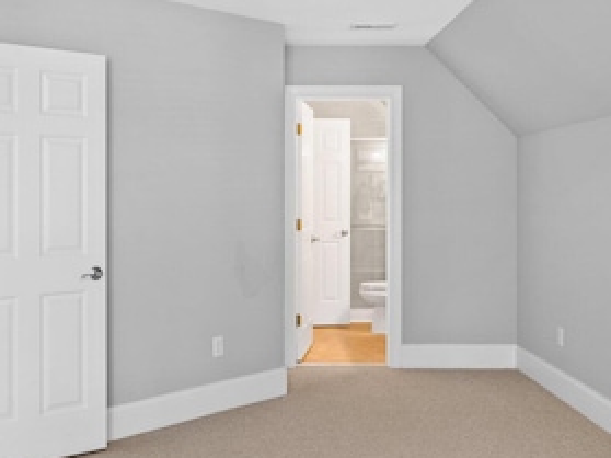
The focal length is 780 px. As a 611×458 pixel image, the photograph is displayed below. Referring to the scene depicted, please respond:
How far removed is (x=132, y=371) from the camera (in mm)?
4356

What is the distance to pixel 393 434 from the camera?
4.37 metres

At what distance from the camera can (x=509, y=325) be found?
602 cm

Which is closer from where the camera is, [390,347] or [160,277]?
[160,277]

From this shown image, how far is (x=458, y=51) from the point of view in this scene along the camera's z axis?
5373 mm

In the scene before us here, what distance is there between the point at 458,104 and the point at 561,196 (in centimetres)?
118

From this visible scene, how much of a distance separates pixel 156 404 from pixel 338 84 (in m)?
2.74

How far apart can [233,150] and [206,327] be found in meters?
1.11

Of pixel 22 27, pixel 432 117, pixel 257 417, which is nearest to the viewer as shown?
pixel 22 27

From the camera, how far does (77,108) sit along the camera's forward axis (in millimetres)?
3892

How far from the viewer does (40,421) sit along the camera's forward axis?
381cm

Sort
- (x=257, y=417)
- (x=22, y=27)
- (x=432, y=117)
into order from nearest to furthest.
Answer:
1. (x=22, y=27)
2. (x=257, y=417)
3. (x=432, y=117)

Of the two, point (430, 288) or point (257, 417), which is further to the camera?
point (430, 288)

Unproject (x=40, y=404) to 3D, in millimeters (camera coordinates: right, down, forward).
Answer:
(-1308, 858, 3812)

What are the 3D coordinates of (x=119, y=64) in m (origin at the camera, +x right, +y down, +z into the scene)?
(-1.04, -0.92, 4.23)

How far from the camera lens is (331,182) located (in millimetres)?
7493

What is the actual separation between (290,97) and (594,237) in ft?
7.77

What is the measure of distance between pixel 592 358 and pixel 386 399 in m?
1.27

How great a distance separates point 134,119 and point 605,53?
8.19 feet

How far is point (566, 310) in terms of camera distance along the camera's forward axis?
201 inches

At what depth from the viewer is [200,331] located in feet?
15.4

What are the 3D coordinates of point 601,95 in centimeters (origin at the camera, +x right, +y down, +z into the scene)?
(160, -73, 428)

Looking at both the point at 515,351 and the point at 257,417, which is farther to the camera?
the point at 515,351
